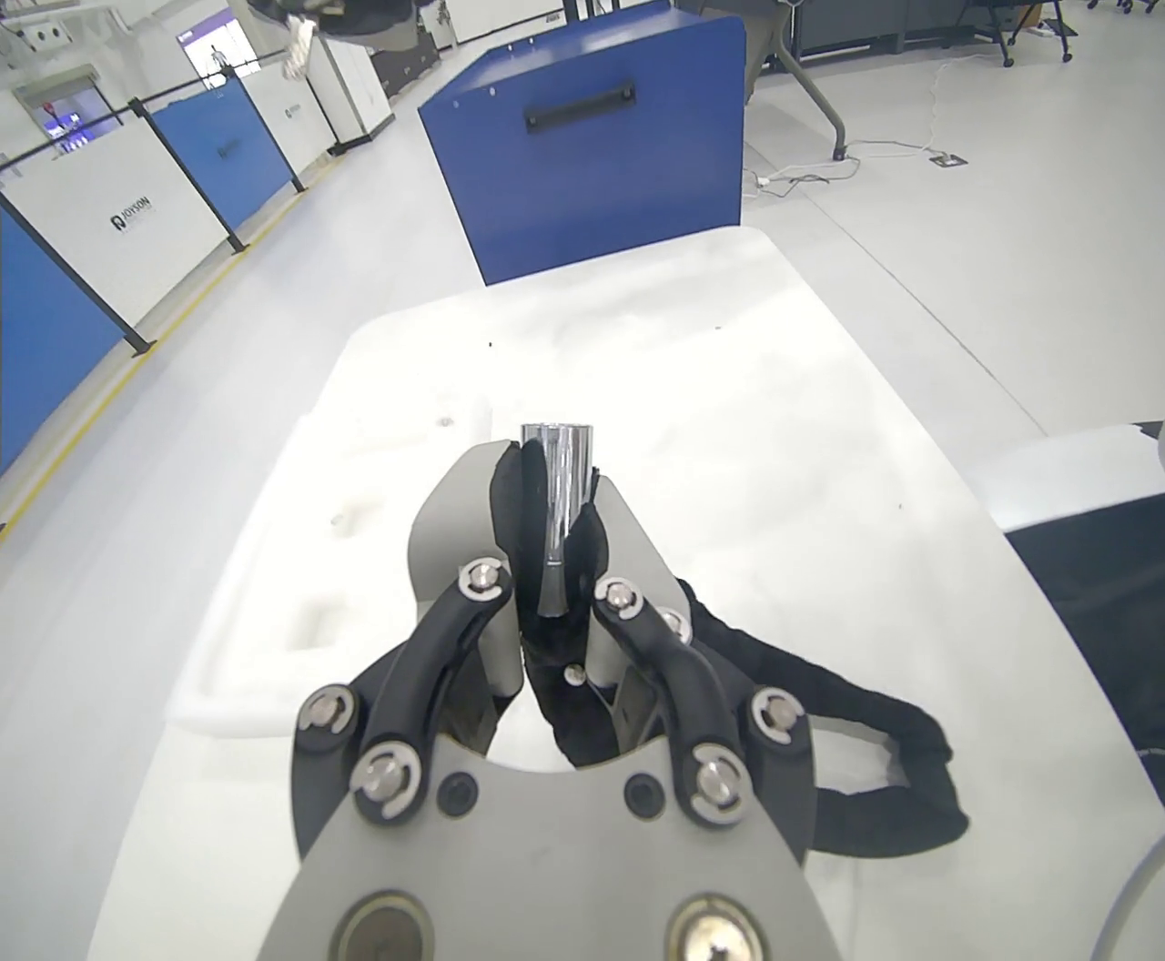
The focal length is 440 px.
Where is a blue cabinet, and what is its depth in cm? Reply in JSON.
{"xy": [592, 163], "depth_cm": 57.1}
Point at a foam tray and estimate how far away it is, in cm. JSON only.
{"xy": [300, 562], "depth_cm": 34.9}
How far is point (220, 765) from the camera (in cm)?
27.5
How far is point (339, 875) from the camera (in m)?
0.051
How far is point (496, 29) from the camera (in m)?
5.166
